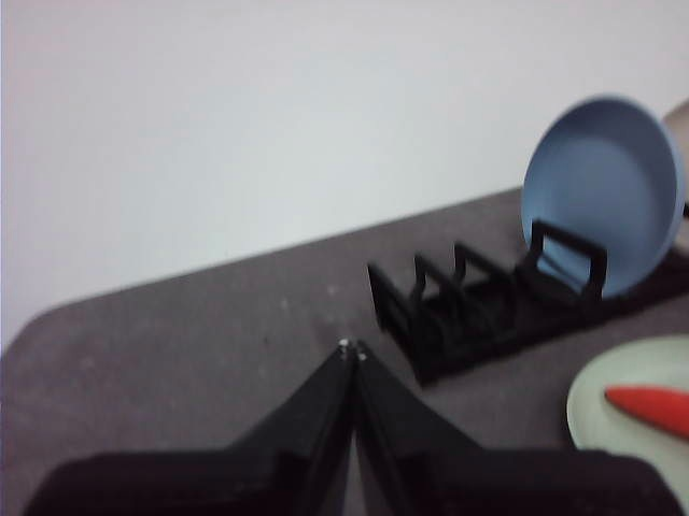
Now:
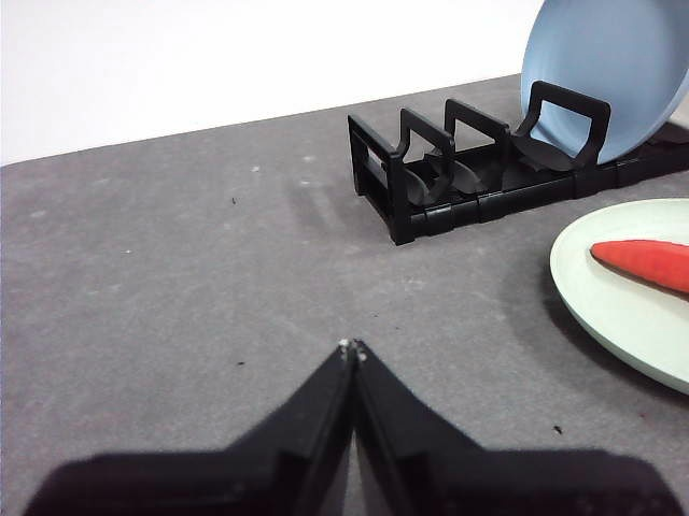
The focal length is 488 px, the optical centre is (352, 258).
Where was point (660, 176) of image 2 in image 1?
[664, 302]
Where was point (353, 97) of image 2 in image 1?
[370, 218]
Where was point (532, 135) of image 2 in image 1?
[538, 265]
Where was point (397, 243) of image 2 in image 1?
[423, 387]
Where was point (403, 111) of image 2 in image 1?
[416, 258]
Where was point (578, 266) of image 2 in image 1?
[594, 411]
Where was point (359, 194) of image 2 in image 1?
[382, 330]
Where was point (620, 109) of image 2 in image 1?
[619, 243]
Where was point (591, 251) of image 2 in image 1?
[605, 396]
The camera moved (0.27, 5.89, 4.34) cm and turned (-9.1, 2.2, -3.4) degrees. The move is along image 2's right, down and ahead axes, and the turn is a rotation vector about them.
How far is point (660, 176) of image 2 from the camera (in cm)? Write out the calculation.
Same point in image 1: (664, 302)
Lens distortion: small
Corrected for the turn = (664, 302) rotated by (9.1, -2.2, 3.4) degrees = (636, 242)
Parallax in y = 242 - 176 = 66 px
Pixels from centre = 242 - 258 = -16 px
Depth = (focal length × move down - pixels from centre × move ahead) / parallax = (488 × 5.89 - (-16) × 4.34) / 66 = (2874.32 - (-69.44)) / 66 = 2943.76 / 66 = 44.6 cm
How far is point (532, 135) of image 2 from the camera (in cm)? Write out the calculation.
Same point in image 1: (538, 265)
Lens distortion: small
Corrected for the turn = (538, 265) rotated by (9.1, -2.2, 3.4) degrees = (520, 198)
Parallax in y = 198 - 135 = 63 px
Pixels from centre = 198 - 258 = -60 px
Depth = (focal length × move down - pixels from centre × move ahead) / parallax = (488 × 5.89 - (-60) × 4.34) / 63 = (2874.32 - (-260.4)) / 63 = 3134.72 / 63 = 49.8 cm
